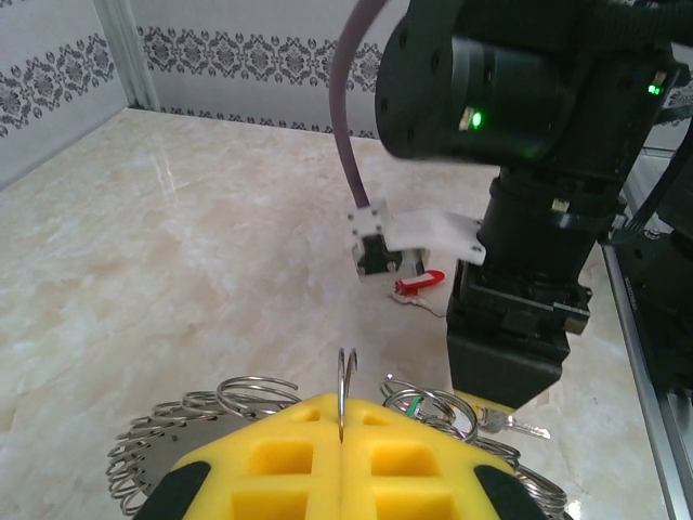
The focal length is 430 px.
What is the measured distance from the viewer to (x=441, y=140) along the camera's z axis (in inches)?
6.10

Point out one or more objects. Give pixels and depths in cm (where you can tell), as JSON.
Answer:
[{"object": "keyring", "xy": [161, 450]}, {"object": "green tag", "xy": [414, 405]}, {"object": "silver key", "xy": [520, 429], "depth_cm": 30.0}, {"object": "red-tagged key", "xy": [420, 282]}]

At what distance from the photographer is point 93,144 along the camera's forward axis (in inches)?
24.29

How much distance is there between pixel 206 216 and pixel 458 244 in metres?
0.346

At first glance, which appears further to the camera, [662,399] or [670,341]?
[670,341]

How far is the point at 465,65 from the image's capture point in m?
0.143

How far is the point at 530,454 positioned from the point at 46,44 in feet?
2.500

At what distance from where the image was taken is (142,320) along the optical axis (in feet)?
1.233

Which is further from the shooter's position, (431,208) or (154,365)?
(431,208)

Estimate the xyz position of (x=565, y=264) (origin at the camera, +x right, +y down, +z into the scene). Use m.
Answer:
(0.107, 0.001, 0.199)

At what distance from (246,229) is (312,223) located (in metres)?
0.073

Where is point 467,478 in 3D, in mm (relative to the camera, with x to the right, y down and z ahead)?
(18, 30, 60)

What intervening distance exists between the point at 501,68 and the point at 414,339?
9.82 inches

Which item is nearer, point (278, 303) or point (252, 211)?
point (278, 303)

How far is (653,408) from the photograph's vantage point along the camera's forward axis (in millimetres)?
311

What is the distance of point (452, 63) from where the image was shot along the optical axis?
0.143 m

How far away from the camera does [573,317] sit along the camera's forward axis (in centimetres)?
19.9

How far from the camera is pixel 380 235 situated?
0.783 feet
